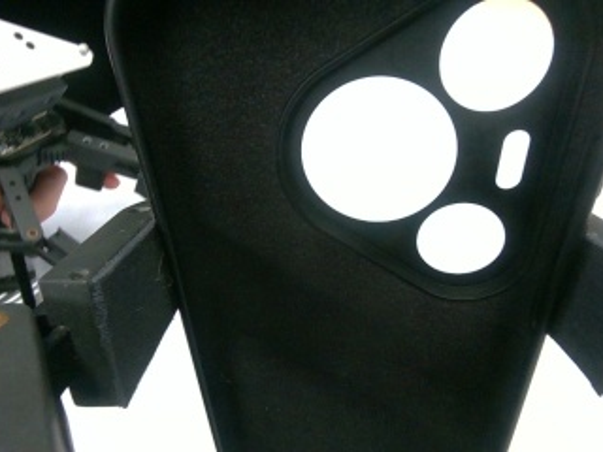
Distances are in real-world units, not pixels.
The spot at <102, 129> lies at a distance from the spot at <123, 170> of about 3.0 centimeters.
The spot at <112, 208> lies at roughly 39.4 centimeters from the camera.
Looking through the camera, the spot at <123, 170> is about 28.4 centimeters away.
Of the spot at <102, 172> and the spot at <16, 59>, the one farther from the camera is the spot at <102, 172>.
